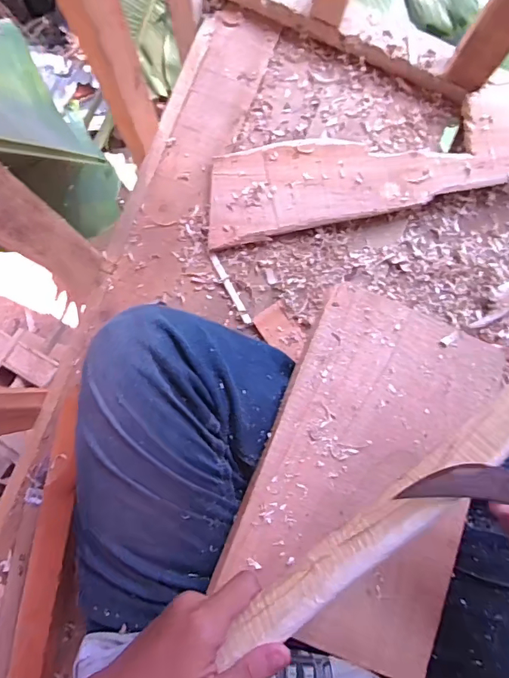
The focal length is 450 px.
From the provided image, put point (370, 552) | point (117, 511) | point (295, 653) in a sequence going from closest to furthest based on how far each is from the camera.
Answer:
point (370, 552)
point (295, 653)
point (117, 511)

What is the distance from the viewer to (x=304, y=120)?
2.109 feet

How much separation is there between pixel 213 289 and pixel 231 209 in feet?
0.36

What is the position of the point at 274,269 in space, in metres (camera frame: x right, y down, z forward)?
(0.027, -0.095, 0.627)

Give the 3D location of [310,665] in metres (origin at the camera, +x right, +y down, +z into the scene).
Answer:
(0.046, 0.266, 0.361)

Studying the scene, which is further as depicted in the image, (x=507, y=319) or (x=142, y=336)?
(x=507, y=319)

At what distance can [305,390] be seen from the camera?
0.43 metres

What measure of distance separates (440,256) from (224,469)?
17.05 inches

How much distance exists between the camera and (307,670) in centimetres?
35.6

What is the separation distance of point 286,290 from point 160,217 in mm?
200

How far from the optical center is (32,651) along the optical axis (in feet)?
1.83

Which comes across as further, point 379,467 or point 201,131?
point 201,131

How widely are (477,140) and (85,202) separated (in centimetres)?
106.0

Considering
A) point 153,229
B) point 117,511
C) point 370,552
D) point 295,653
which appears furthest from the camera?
point 153,229

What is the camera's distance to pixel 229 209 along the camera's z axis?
2.018 ft

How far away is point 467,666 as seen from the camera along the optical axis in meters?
0.43

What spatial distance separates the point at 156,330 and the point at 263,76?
451 millimetres

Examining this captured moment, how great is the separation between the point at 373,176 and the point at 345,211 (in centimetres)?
5.9

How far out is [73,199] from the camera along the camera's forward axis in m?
1.23

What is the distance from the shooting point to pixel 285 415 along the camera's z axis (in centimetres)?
42.5

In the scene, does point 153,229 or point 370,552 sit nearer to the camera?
point 370,552

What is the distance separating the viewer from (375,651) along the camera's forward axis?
386mm

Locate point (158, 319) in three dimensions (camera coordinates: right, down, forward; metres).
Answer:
(-0.084, -0.017, 0.395)
